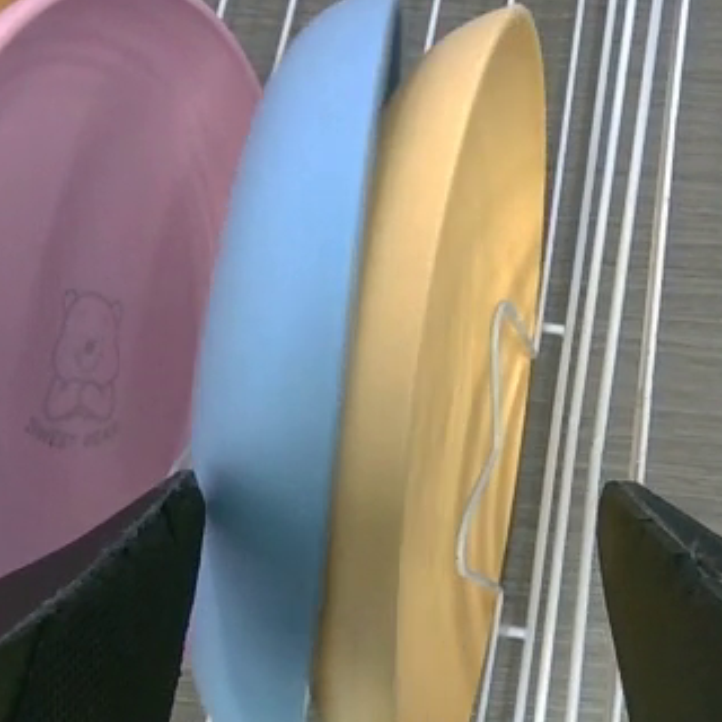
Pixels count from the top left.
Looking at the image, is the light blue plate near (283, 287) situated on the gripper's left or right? Left
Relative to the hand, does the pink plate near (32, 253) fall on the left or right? Left
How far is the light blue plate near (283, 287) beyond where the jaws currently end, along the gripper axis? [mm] 23 mm
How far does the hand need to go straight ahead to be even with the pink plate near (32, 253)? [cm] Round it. 8 cm
